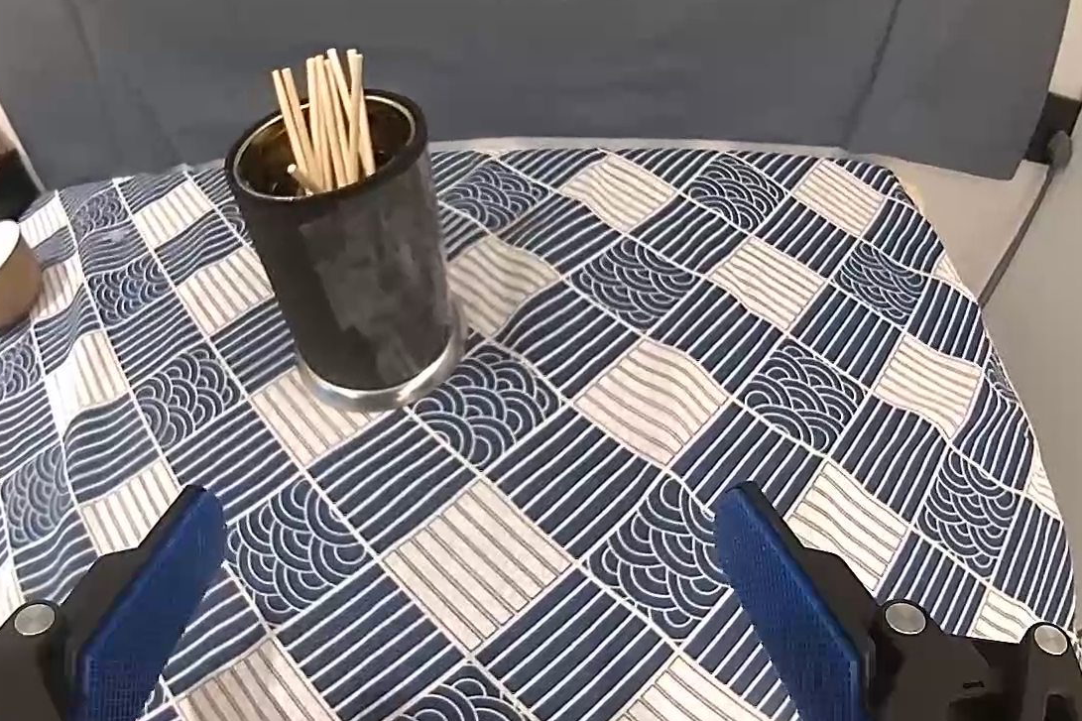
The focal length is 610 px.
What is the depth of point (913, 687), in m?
0.050
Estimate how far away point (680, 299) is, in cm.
41.4
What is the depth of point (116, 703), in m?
0.063
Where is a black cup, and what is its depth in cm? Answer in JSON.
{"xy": [355, 262], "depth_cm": 29.4}
